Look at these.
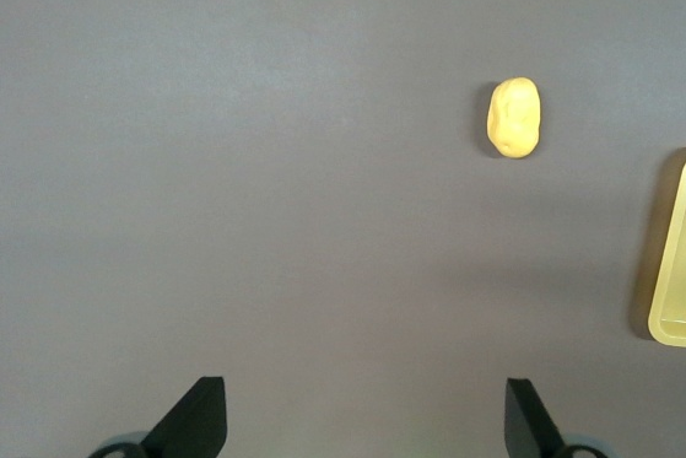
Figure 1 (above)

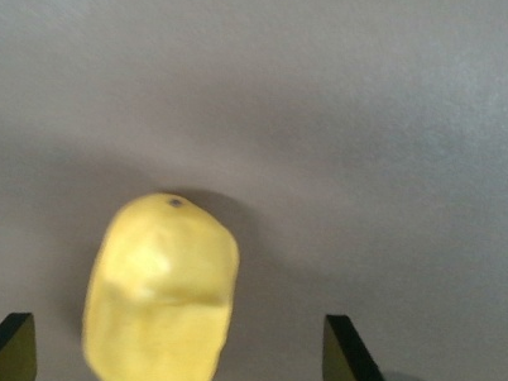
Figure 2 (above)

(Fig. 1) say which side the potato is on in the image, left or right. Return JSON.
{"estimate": "right"}
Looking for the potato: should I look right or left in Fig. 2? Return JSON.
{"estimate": "left"}
